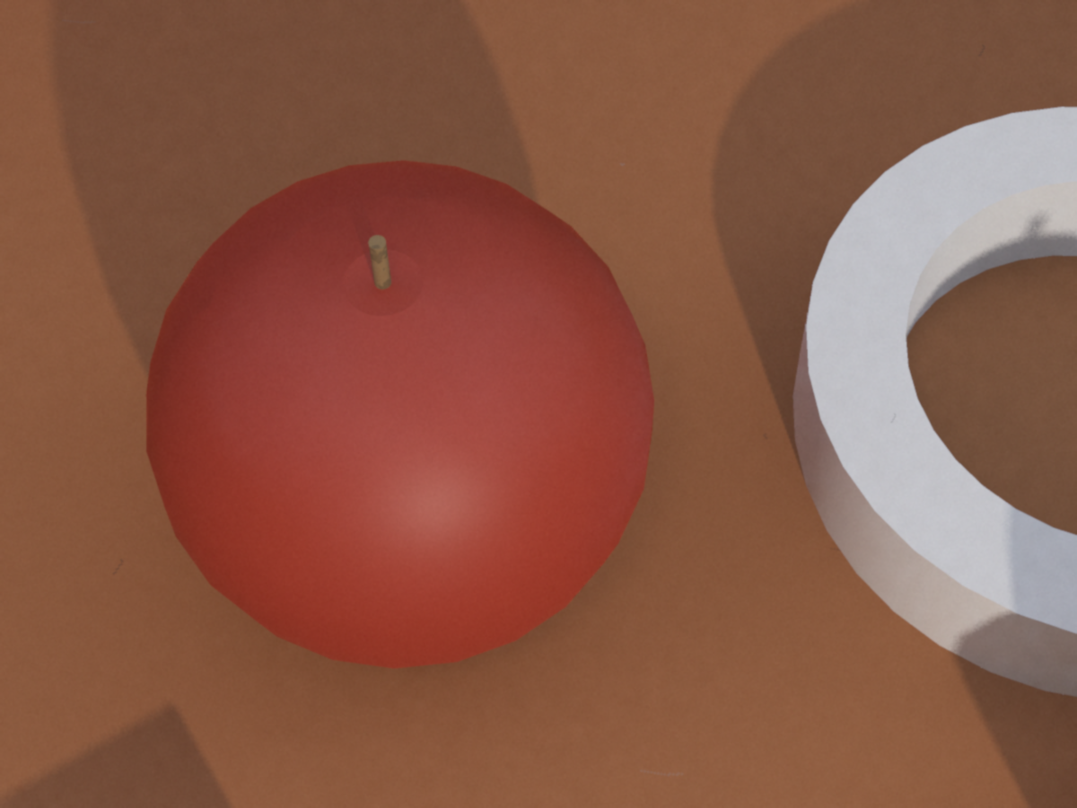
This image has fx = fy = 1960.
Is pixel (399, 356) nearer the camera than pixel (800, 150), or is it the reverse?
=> pixel (399, 356)
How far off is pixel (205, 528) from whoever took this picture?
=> 12 in
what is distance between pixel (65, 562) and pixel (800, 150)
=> 7 in
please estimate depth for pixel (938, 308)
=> 15 in
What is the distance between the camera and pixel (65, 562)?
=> 14 in
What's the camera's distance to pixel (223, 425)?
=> 11 in
